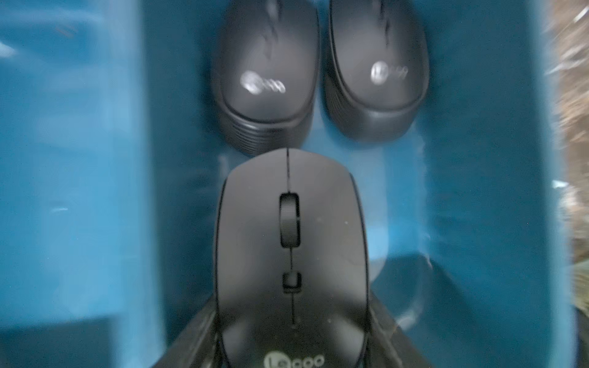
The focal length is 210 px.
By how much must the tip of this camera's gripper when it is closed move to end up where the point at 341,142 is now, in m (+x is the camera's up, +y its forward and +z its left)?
(0.076, 0.041, -0.031)

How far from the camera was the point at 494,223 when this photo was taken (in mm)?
104

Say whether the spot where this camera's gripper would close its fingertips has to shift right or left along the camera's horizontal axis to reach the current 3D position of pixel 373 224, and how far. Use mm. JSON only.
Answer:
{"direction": "right", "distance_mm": 52}

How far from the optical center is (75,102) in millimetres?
119

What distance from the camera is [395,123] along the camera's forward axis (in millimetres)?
122

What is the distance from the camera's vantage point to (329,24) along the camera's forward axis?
118mm

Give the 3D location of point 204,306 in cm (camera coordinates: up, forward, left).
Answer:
(-3.9, 7.0, 3.0)

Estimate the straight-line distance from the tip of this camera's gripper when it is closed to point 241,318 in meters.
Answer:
0.04

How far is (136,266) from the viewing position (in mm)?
69

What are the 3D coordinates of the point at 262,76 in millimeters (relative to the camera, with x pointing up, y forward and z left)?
(50, 104, 15)

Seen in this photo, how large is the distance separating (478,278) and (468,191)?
0.146 feet

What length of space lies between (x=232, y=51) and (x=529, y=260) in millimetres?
166

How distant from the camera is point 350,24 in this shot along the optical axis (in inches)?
4.66

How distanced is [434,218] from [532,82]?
77 millimetres

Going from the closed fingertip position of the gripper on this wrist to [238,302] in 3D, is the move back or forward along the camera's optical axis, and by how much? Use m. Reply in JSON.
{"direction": "back", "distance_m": 0.028}

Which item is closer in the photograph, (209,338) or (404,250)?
(209,338)

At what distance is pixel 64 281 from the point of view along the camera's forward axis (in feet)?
0.39

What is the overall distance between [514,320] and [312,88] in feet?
0.47

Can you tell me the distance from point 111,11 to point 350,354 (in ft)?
0.42

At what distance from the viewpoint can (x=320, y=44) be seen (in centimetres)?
12.0

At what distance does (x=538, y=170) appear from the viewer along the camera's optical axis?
8.9cm

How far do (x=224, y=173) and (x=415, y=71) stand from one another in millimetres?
127

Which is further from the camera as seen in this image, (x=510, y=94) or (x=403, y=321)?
(x=403, y=321)

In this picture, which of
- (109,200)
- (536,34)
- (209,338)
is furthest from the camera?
(109,200)

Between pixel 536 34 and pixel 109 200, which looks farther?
pixel 109 200

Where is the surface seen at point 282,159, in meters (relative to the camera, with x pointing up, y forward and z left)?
(0.008, 0.077, 0.004)

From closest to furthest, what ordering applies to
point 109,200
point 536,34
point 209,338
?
point 209,338 → point 536,34 → point 109,200
